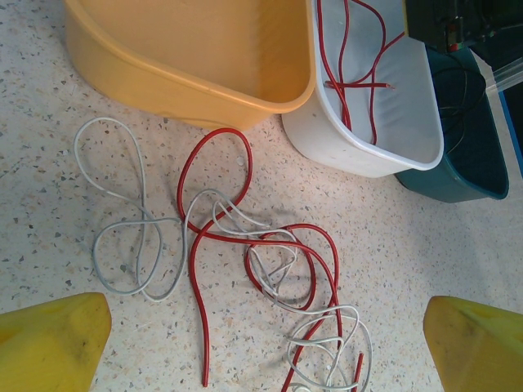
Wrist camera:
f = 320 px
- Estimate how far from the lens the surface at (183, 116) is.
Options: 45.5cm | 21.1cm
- 21.1cm
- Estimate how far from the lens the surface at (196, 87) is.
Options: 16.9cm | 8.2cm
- 16.9cm
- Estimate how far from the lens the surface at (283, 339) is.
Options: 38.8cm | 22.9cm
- 22.9cm
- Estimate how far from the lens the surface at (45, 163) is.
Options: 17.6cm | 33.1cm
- 17.6cm
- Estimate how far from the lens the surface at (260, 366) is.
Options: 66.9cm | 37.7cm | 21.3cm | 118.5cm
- 21.3cm
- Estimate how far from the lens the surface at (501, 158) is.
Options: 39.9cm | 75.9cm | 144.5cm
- 39.9cm
